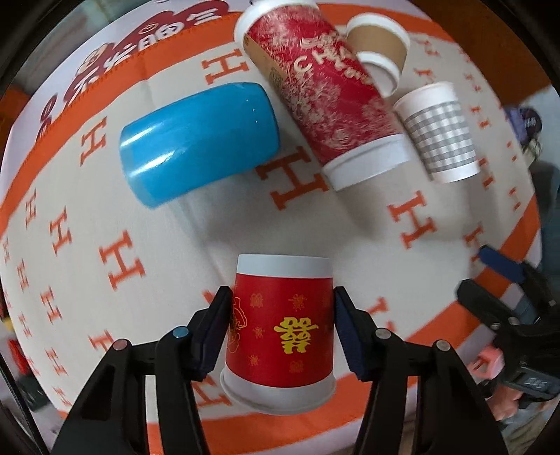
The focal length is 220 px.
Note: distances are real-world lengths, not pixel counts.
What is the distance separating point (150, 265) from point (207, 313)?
11.0cm

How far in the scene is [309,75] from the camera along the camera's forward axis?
108mm

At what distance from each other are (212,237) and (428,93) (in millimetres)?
223

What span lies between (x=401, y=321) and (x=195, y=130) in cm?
23.2

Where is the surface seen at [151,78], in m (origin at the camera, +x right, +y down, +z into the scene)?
(-0.149, -0.186, 0.166)

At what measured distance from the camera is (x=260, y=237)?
0.169 m

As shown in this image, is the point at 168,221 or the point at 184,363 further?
the point at 168,221

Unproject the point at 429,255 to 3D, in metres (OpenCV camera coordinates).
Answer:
(0.151, 0.018, 0.177)

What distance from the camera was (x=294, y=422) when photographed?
0.166 meters

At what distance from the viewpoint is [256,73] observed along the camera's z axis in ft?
0.566

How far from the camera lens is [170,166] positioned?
114 mm

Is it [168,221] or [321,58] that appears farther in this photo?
[168,221]

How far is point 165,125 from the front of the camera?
10.6 centimetres

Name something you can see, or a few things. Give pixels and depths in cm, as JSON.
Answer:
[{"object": "small red paper cup", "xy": [280, 332], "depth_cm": 8.8}]

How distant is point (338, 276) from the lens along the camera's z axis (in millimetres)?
172

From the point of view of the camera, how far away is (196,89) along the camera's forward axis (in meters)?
0.169

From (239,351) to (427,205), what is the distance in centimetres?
20.8

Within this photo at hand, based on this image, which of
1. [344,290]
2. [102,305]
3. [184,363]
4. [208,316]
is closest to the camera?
[184,363]
